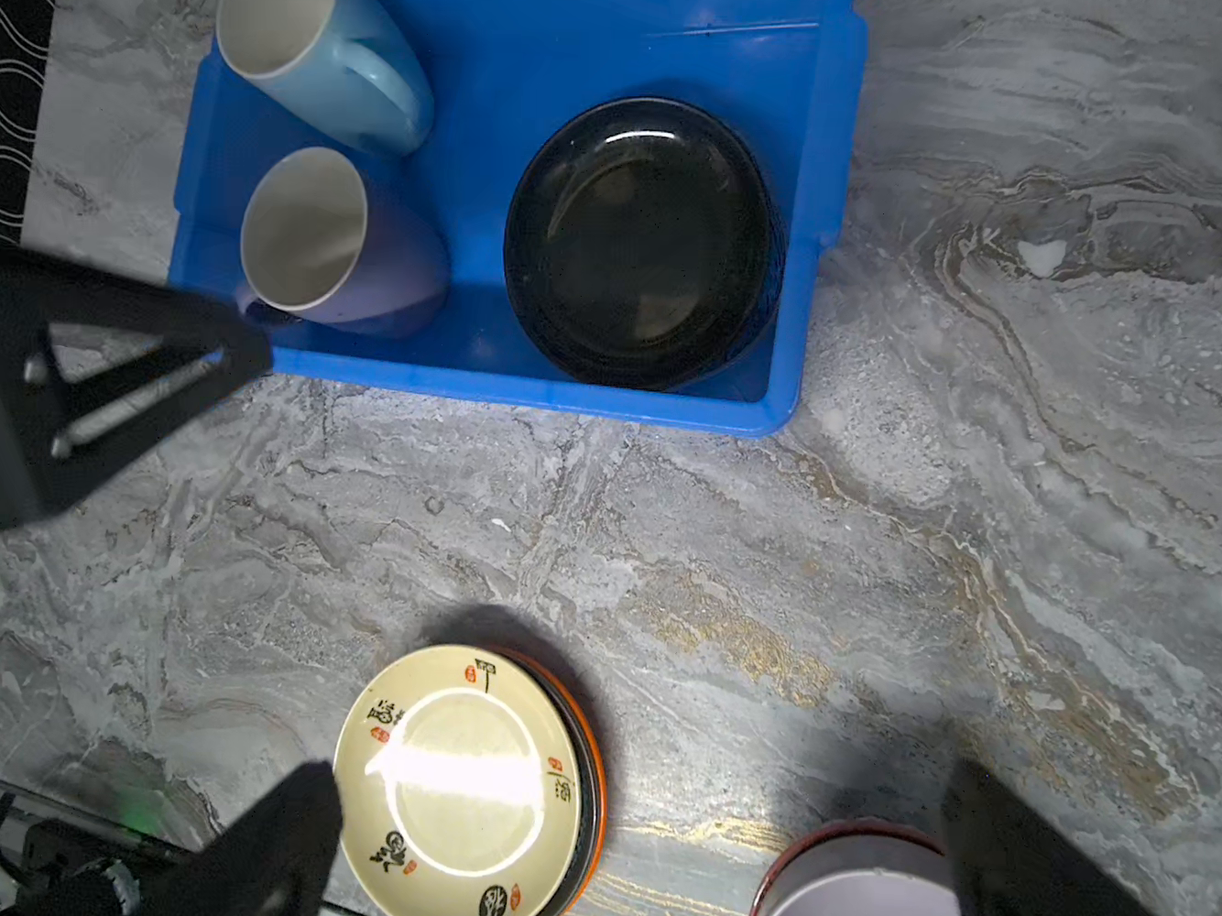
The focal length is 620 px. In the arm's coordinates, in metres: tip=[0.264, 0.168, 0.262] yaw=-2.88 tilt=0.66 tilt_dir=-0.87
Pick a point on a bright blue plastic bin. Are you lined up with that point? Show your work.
Bright blue plastic bin: at (555, 14)
Where the gripper would land if it went straight down: (776, 603)
Offset right in the picture: about -0.122 m
Offset up in the picture: about 0.336 m
Picture right, in the arm's axes = (cos(yaw), sin(yaw)) = (cos(-2.88), sin(-2.88)) = (-0.966, -0.259)
Picture up, in the arm's axes = (-sin(yaw), cos(yaw)) = (0.259, -0.966)
Move = offset right * picture right + offset up * picture up = -0.122 * (-0.966, -0.259) + 0.336 * (0.259, -0.966) = (0.205, -0.293) m
Goal = tip + move = (0.264, 0.168) + (0.205, -0.293) = (0.469, -0.125) m
Distance to move = sqrt(0.205^2 + (-0.293)^2) = 0.358 m
Lined up (within 0.02 m)? 0.358 >= 0.02, so no
